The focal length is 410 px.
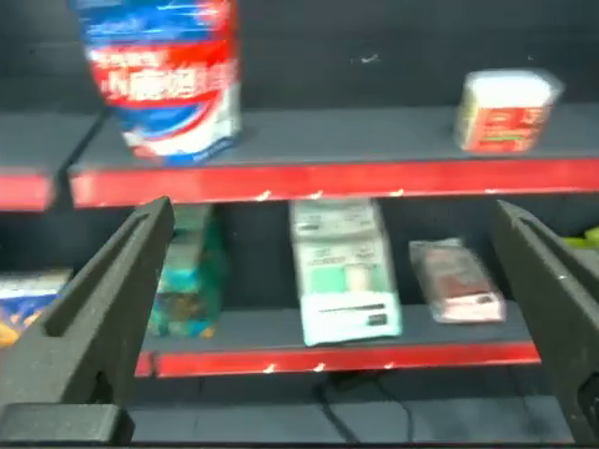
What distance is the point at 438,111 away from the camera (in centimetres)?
59.4

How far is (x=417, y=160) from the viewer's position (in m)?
0.493

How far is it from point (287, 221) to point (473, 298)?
41.5cm

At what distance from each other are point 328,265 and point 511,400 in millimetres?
695

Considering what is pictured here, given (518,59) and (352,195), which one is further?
(518,59)

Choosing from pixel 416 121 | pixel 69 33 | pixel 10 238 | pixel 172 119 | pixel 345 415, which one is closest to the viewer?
pixel 172 119

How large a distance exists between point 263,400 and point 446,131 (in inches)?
30.91

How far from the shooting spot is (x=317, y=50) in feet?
2.322

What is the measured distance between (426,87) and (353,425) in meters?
0.788

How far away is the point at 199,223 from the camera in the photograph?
703 millimetres

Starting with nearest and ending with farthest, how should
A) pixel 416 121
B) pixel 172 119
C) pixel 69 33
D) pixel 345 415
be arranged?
1. pixel 172 119
2. pixel 416 121
3. pixel 69 33
4. pixel 345 415

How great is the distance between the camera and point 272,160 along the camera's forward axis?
0.488 metres

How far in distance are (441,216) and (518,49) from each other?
14.07 inches

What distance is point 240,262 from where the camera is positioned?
2.925ft

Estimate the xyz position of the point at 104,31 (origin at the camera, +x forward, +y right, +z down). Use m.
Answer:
(0.405, -0.192, -0.189)

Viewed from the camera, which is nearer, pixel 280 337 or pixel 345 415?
pixel 280 337

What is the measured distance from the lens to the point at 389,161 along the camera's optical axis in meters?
0.491

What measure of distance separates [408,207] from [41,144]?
683 mm

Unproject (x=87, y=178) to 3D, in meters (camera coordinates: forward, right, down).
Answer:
(0.478, -0.245, -0.053)

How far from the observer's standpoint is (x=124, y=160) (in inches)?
19.09

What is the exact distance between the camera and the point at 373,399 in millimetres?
1034

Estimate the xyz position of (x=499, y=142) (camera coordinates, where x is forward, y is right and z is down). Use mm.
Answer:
(492, 242, -98)

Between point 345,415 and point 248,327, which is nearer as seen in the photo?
point 248,327
